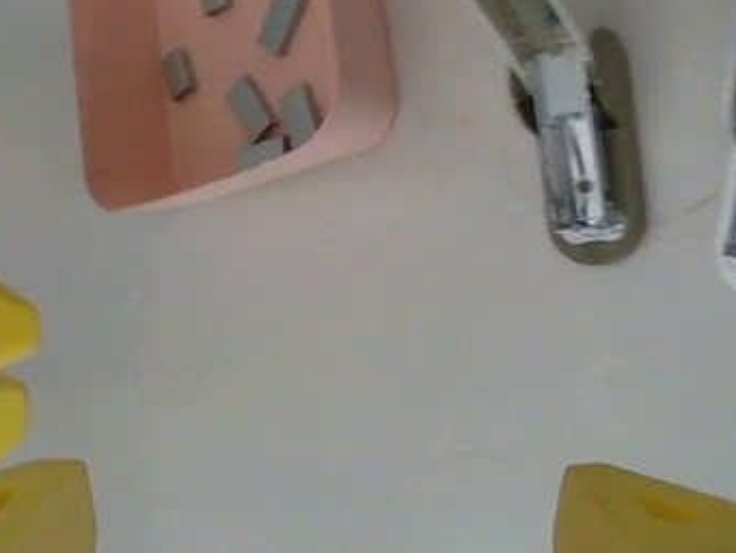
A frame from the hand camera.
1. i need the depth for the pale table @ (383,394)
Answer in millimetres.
Looks like 301 mm.
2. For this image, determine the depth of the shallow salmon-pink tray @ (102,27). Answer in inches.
Approximately 13.6 in.
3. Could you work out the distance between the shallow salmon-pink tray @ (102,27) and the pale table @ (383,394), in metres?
Looks like 0.193 m.
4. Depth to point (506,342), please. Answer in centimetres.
Depth: 27.4 cm.
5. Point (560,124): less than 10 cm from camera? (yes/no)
No
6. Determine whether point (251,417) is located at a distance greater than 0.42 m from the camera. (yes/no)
No
